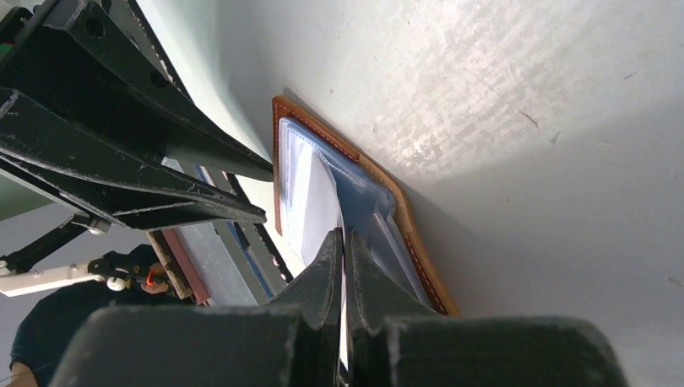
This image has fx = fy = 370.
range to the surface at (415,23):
105 millimeters
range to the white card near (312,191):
180 millimeters
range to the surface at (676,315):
83 millimeters
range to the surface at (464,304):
140 millimeters
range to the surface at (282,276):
298 millimeters
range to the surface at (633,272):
86 millimeters
